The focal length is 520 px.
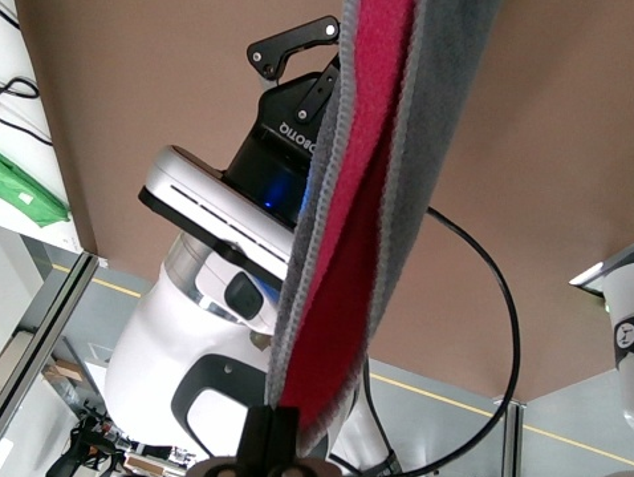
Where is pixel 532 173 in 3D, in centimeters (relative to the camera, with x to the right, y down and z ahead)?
(28.9, -8.7, 69.2)

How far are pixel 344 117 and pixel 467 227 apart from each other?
2.315ft

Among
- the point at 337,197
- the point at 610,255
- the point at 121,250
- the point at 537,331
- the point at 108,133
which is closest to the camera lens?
the point at 337,197

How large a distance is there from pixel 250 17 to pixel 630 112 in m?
0.449

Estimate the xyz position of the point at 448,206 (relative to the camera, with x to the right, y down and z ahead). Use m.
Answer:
(0.201, -0.048, 0.788)

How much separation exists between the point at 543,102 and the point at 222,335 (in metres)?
0.475

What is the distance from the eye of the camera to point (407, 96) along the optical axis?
0.486 ft

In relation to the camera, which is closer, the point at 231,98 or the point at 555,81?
the point at 555,81

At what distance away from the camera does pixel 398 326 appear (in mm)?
1155

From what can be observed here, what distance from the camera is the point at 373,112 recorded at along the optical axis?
149 mm

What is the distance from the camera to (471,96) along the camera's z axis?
0.619 meters

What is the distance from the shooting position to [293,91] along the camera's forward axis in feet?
1.070

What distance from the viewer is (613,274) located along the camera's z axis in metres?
0.792

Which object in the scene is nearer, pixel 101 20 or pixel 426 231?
pixel 101 20

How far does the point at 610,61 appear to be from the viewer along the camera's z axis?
21.32 inches

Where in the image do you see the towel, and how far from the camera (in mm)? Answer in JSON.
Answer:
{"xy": [373, 194], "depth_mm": 154}

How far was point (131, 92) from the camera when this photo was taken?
0.757 m

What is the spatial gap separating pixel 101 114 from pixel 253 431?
0.795m
